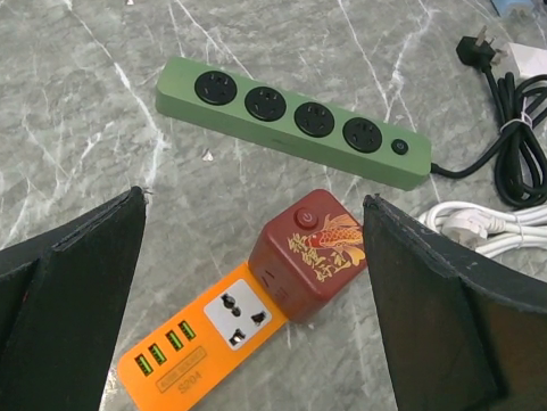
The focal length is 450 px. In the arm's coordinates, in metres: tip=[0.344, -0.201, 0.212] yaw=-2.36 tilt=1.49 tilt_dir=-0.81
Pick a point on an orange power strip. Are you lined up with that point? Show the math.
Orange power strip: pixel (182, 361)
Spot straight below the gripper: (203, 322)
Offset right in the image ~ -0.011 m
Offset up in the image ~ -0.024 m
Image right, in the arm's axes = (cos(yaw), sin(yaw)) = (cos(-2.36), sin(-2.36)) = (-0.710, -0.704)
Image up, in the arm's axes = (-sin(yaw), cos(yaw)) = (0.704, -0.710)
Move = offset right * image right + offset up * image up = -0.011 * (-0.710, -0.704) + (-0.024) * (0.704, -0.710) = (-0.009, 0.025) m
New position = tip + move = (0.344, -0.201) + (-0.009, 0.025) = (0.335, -0.176) m
Length of the move = sqrt((-0.009)**2 + 0.025**2) = 0.027 m
Lined up (within 0.02 m)? 0.027 >= 0.02, so no
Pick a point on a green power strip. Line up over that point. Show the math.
Green power strip: pixel (197, 93)
Spot straight below the gripper: (203, 322)
Offset right in the image ~ -0.024 m
Offset up in the image ~ 0.183 m
Image right, in the arm's axes = (cos(yaw), sin(yaw)) = (cos(-2.36), sin(-2.36)) = (-0.710, -0.704)
Image up, in the arm's axes = (-sin(yaw), cos(yaw)) = (0.704, -0.710)
Move = offset right * image right + offset up * image up = -0.024 * (-0.710, -0.704) + 0.183 * (0.704, -0.710) = (0.146, -0.113) m
New position = tip + move = (0.344, -0.201) + (0.146, -0.113) = (0.490, -0.314) m
Length of the move = sqrt(0.146**2 + (-0.113)**2) = 0.185 m
Lined up to begin with (within 0.02 m)? 0.185 >= 0.02, so no
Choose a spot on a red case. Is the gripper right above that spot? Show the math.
Red case: pixel (308, 255)
Spot straight below the gripper: (203, 322)
Offset right in the image ~ 0.052 m
Offset up in the image ~ 0.026 m
Image right, in the arm's axes = (cos(yaw), sin(yaw)) = (cos(-2.36), sin(-2.36)) = (-0.710, -0.704)
Image up, in the arm's axes = (-sin(yaw), cos(yaw)) = (0.704, -0.710)
Move = offset right * image right + offset up * image up = 0.052 * (-0.710, -0.704) + 0.026 * (0.704, -0.710) = (-0.019, -0.055) m
New position = tip + move = (0.344, -0.201) + (-0.019, -0.055) = (0.325, -0.256) m
Length of the move = sqrt((-0.019)**2 + (-0.055)**2) = 0.058 m
Lined up (within 0.02 m)? 0.058 >= 0.02, so no
